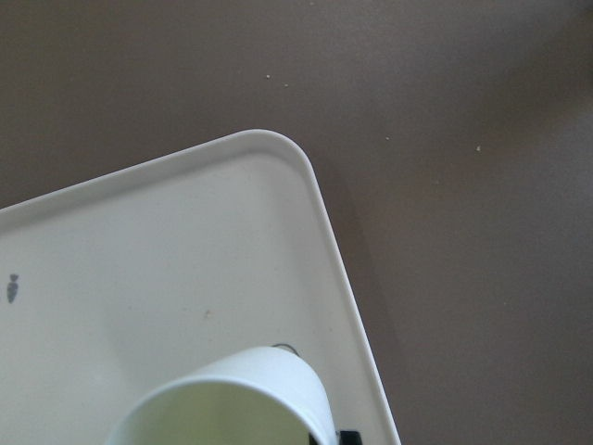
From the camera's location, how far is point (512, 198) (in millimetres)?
243

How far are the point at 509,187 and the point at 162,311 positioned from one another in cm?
21.1

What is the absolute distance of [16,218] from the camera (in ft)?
0.855

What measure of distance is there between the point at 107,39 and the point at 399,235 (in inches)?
8.78

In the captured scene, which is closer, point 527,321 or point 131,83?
point 527,321

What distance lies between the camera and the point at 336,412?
0.772ft

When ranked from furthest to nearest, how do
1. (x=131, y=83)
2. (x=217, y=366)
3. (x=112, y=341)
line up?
(x=131, y=83) > (x=112, y=341) > (x=217, y=366)

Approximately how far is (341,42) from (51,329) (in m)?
0.246

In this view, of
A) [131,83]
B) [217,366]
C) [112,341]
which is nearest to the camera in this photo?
[217,366]

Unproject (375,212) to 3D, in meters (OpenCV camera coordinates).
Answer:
(0.045, -0.005, 0.248)

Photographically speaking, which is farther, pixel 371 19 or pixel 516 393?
pixel 371 19

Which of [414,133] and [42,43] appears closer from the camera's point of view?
[414,133]

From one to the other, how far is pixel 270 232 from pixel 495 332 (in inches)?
5.38

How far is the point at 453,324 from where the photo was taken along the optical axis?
23.7cm

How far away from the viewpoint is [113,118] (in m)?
0.269

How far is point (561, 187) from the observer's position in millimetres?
241

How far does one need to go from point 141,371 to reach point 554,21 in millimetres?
318

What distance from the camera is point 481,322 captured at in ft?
0.774

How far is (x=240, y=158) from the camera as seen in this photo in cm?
25.6

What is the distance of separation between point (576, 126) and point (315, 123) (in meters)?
0.150

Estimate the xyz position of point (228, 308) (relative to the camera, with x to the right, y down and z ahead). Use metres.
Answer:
(-0.040, 0.050, 0.247)

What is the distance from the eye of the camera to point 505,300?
236 mm

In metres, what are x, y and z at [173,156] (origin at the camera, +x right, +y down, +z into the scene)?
(-0.073, -0.038, 0.254)
